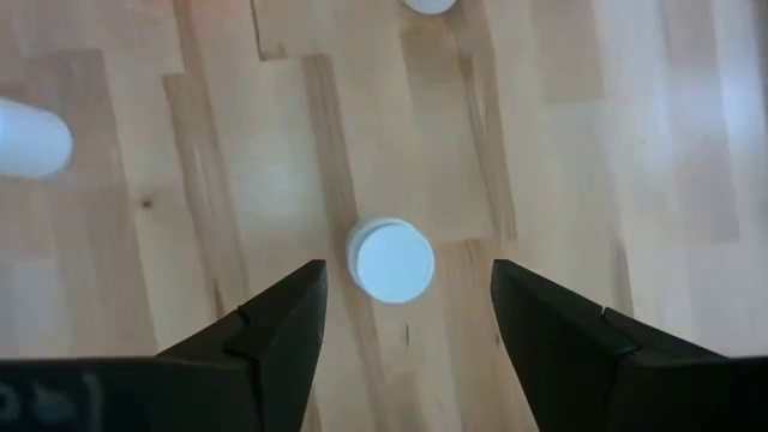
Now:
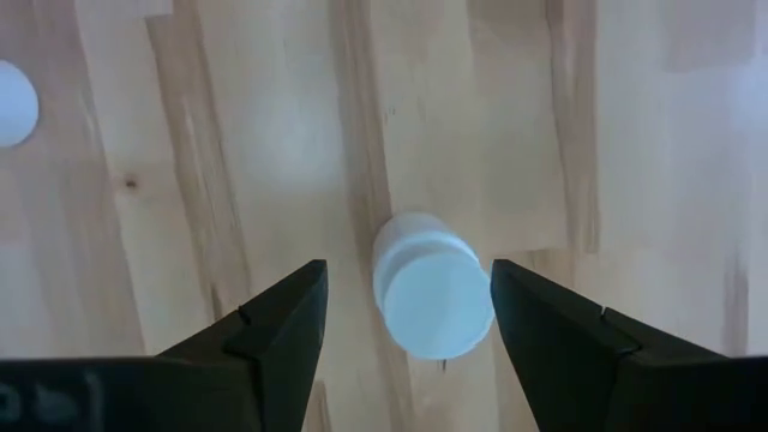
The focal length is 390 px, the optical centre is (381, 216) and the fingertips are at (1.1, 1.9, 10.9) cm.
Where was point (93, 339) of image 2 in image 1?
[109, 329]
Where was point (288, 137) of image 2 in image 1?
[276, 164]
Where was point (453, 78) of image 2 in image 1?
[398, 118]
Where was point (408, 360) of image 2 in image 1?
[378, 337]
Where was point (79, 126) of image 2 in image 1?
[105, 159]
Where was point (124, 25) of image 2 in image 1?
[145, 81]
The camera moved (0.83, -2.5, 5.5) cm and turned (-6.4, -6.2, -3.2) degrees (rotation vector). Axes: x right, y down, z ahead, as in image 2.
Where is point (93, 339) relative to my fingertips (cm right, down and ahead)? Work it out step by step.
Same point in image 1: (109, 329)
Lens distortion: small
Corrected for the turn = (109, 329) rotated by (6.4, 6.2, 3.2) degrees = (169, 265)
Parallax in x = 169 - 93 = 76 px
Pixels from centre = 169 - 381 = -212 px
Depth = (focal length × move right - pixels from centre × move ahead) / parallax = (390 × 0.83 - (-212) × 5.5) / 76 = (323.7 - (-1166)) / 76 = 1489.7 / 76 = 19.6 cm
Right of the camera ≈ -14.7 cm
Down from the camera ≈ 6.3 cm
Offset = (right, down, depth) - fingertips = (-14.7, 6.3, 19.6) - (1.1, 1.9, 10.9) = (-15.8, 4.4, 8.7) cm
Would the fingertips close on that exact spot? no
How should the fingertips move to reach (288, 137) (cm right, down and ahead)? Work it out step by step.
Same point in image 1: (276, 164)
Lens distortion: small
Corrected for the turn = (276, 164) rotated by (6.4, 6.2, 3.2) degrees = (323, 116)
Parallax in x = 323 - 288 = 35 px
Pixels from centre = 323 - 381 = -58 px
Depth = (focal length × move right - pixels from centre × move ahead) / parallax = (390 × 0.83 - (-58) × 5.5) / 35 = (323.7 - (-319)) / 35 = 642.7 / 35 = 18.4 cm
Right of the camera = (x - centre x) × depth / focal length = (288 - 381) × 18.4 / 390 = -4.4 cm
Down from the camera = (y - centre y) × depth / focal length = (137 - 216) × 18.4 / 390 = -3.7 cm
Offset = (right, down, depth) - fingertips = (-4.4, -3.7, 18.4) - (1.1, 1.9, 10.9) = (-5.5, -5.6, 7.5) cm
Would the fingertips close on that exact spot? no
